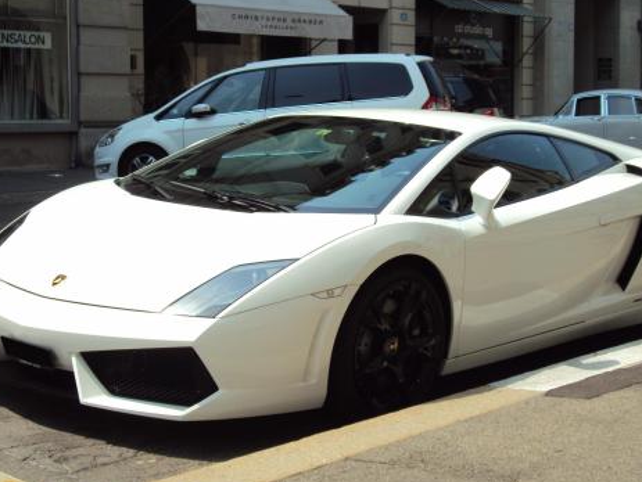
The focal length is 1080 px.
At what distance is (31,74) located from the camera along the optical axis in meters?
18.7

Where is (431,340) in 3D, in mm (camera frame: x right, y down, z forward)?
(498, 445, 4845)

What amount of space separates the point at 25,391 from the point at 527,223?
253cm

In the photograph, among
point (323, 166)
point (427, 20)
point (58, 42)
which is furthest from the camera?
point (427, 20)

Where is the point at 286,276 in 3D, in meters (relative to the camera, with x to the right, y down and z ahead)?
(-0.14, 0.14, 4.25)

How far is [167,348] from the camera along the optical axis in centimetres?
411

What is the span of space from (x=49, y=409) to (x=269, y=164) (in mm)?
1594

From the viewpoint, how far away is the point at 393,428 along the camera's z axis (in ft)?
13.9

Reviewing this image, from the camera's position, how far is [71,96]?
62.0 feet

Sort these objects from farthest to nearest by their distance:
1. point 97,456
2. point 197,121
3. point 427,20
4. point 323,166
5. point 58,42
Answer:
point 427,20 > point 58,42 > point 197,121 > point 323,166 > point 97,456

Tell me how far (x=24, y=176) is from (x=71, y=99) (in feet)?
6.54

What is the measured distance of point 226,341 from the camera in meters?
4.12

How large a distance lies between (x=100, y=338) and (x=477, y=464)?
1.52 m

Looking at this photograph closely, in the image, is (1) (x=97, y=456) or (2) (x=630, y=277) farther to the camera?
(2) (x=630, y=277)

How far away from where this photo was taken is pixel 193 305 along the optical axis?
13.7 feet

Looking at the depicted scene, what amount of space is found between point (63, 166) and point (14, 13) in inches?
108

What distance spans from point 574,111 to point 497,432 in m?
17.4

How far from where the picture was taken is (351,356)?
176 inches

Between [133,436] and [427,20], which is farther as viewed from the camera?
[427,20]

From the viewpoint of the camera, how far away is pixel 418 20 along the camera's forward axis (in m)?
26.3

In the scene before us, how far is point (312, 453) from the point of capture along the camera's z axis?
3952 mm

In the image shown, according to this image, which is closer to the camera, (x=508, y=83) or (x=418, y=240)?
(x=418, y=240)

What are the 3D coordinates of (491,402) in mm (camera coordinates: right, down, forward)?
(714, 676, 4516)
